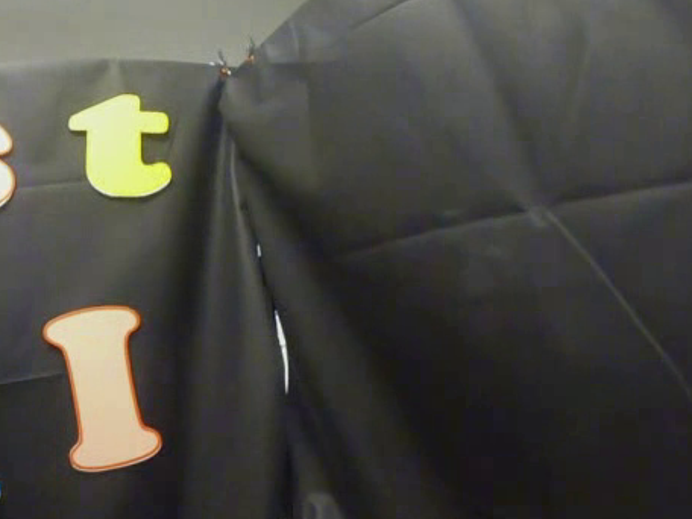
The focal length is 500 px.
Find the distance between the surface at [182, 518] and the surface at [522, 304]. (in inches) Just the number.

26.8

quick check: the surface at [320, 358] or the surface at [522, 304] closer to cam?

surface at [522, 304]

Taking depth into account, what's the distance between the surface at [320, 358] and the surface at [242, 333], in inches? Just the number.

6.6

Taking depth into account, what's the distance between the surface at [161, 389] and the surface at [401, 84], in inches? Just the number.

25.7

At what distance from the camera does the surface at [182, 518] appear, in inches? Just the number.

27.5

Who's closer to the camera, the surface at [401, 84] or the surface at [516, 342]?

surface at [516, 342]

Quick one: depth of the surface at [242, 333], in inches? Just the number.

33.0

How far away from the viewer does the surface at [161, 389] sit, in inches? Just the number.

29.5

